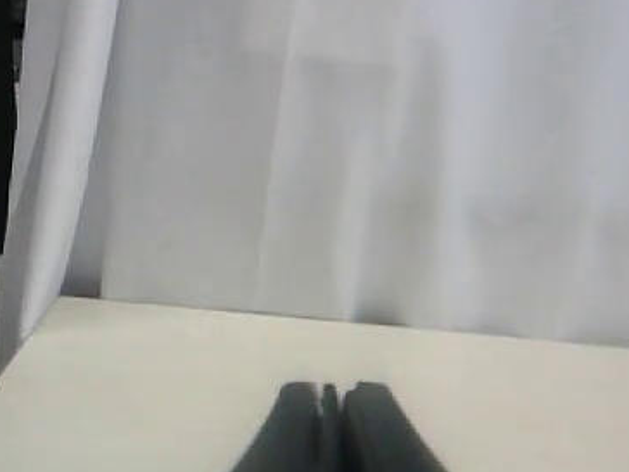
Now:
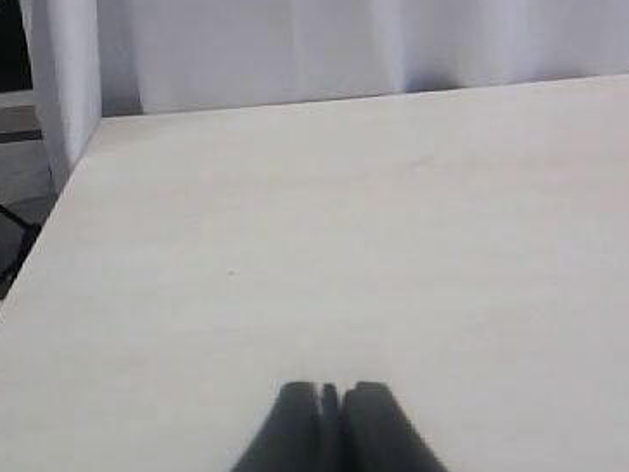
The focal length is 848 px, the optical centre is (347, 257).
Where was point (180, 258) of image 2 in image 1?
[111, 456]
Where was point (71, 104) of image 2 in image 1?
[35, 281]
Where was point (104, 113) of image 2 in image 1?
[63, 291]
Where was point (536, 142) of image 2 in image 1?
[467, 393]
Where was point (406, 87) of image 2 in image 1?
[355, 317]
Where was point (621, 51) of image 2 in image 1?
[552, 319]
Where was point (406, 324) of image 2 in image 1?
out of view
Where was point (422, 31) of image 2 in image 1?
[377, 270]
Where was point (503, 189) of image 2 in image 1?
[432, 436]
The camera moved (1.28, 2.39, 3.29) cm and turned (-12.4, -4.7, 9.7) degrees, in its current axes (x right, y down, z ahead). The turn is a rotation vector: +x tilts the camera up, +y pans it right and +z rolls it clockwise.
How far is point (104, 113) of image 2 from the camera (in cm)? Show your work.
Same point in image 1: (63, 291)
Lens distortion: small
With the camera's turn undone = (63, 291) rotated by (12.4, 4.7, -9.7) degrees = (130, 149)
Shift in y = 149 - 113 = 36 px
Pixels from centre = 149 - 257 = -108 px
Depth = (focal length * move down - pixels from centre * move ahead) / shift = (848 * 2.39 - (-108) * 3.29) / 36 = (2026.72 - (-355.32)) / 36 = 2382.04 / 36 = 66.2 cm
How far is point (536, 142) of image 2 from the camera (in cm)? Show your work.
Same point in image 1: (467, 393)
Lens distortion: small
With the camera's turn undone = (467, 393) rotated by (12.4, 4.7, -9.7) degrees = (543, 181)
Shift in y = 181 - 142 = 39 px
Pixels from centre = 181 - 257 = -76 px
Depth = (focal length * move down - pixels from centre * move ahead) / shift = (848 * 2.39 - (-76) * 3.29) / 39 = (2026.72 - (-250.04)) / 39 = 2276.76 / 39 = 58.4 cm
